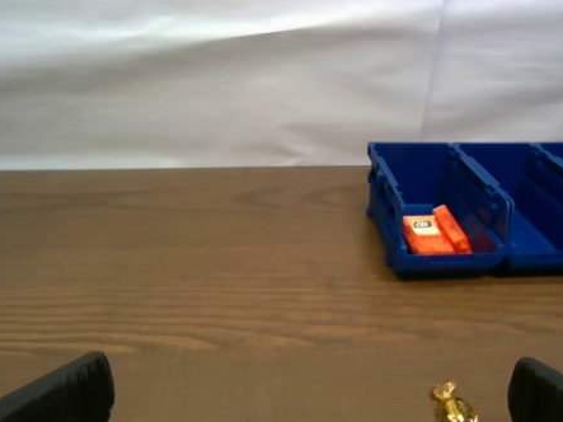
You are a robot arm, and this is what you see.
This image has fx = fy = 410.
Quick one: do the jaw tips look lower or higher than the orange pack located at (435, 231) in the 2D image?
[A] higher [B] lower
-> B
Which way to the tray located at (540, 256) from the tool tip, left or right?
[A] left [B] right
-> B
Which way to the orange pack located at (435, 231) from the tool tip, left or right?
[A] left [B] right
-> B
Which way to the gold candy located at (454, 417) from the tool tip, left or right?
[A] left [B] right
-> B
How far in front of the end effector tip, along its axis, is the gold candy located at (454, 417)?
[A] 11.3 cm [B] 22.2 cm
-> A
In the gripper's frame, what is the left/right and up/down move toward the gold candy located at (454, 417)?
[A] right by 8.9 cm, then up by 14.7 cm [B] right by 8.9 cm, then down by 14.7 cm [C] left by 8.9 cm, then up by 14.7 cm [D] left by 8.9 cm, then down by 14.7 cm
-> B
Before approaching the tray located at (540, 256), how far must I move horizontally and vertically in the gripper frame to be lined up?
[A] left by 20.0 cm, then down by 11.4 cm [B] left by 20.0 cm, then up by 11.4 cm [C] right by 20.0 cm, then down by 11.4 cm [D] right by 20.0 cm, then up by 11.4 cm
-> C
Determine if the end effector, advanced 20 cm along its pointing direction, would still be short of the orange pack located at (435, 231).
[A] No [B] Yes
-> B
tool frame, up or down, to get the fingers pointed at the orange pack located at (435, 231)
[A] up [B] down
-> B
